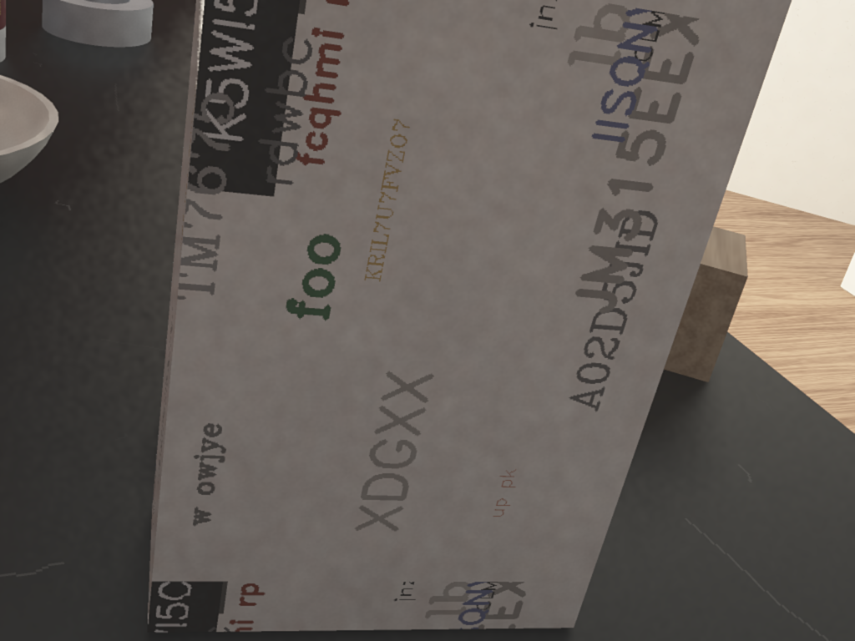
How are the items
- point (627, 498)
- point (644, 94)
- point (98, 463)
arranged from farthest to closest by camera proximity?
point (627, 498) > point (98, 463) > point (644, 94)

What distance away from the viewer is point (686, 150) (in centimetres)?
16.7

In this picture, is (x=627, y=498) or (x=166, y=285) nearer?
(x=627, y=498)

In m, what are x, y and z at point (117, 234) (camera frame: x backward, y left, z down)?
(-0.342, 0.103, -0.028)

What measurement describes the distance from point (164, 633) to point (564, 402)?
88mm

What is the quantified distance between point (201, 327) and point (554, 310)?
60 millimetres

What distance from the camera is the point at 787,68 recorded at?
2676 mm

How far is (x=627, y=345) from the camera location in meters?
0.184

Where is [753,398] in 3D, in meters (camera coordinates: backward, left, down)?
(-0.327, -0.104, 0.025)

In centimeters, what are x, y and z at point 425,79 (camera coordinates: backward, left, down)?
(-15.3, 0.0, -3.6)

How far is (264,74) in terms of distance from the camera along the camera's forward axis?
147 mm

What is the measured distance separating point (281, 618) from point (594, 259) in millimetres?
92

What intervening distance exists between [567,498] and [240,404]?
0.067 m

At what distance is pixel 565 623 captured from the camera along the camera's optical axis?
217 mm

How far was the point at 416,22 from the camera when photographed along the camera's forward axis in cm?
14.8

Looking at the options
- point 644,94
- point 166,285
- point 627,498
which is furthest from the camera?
point 166,285

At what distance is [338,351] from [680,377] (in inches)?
7.28

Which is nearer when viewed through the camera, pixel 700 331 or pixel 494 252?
pixel 494 252

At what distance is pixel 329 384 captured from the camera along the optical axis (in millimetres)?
175

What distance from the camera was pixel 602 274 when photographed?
17.6cm

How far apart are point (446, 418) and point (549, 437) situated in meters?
0.021

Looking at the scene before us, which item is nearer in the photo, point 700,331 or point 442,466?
point 442,466

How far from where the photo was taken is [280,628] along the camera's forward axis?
0.201 m
